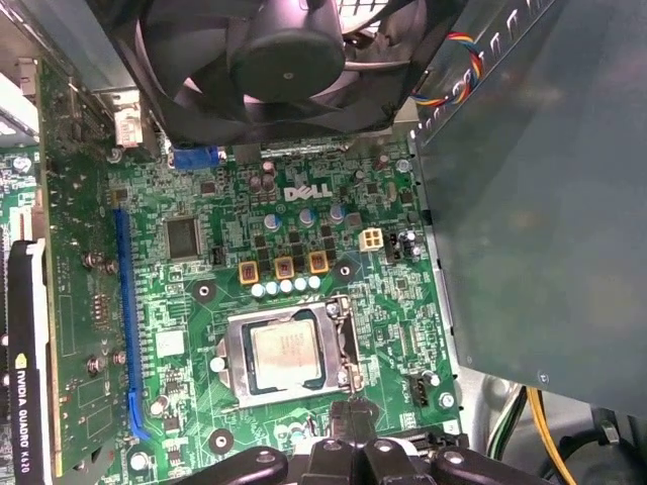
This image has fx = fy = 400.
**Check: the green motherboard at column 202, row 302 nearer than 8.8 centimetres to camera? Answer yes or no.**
no

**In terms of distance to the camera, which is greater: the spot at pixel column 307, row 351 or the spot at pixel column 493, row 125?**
the spot at pixel column 307, row 351

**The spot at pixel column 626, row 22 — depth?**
10.4 centimetres

